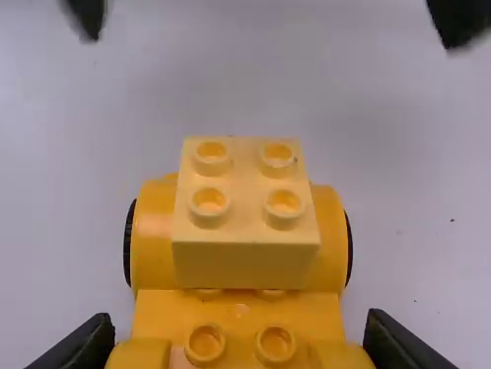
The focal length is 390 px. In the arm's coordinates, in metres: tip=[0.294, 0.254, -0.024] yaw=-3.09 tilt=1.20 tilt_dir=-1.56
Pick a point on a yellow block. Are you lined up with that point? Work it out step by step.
Yellow block: at (244, 217)
Going straight down, the gripper lands at: (240, 333)
Gap right in the picture ≈ -0.001 m
Gap up in the picture ≈ 0.015 m
Picture right, in the arm's axes = (cos(yaw), sin(yaw)) = (cos(-3.09), sin(-3.09)) = (-0.999, -0.052)
Picture up, in the arm's axes = (-sin(yaw), cos(yaw)) = (0.052, -0.999)
Move = gap right * picture right + gap up * picture up = -0.001 * (-0.999, -0.052) + 0.015 * (0.052, -0.999) = (0.002, -0.015) m
New position = tip + move = (0.294, 0.254) + (0.002, -0.015) = (0.296, 0.239) m
Length of the move = sqrt(0.002^2 + (-0.015)^2) = 0.015 m
Lined up (within 0.02 m)? 0.015 < 0.02, so yes
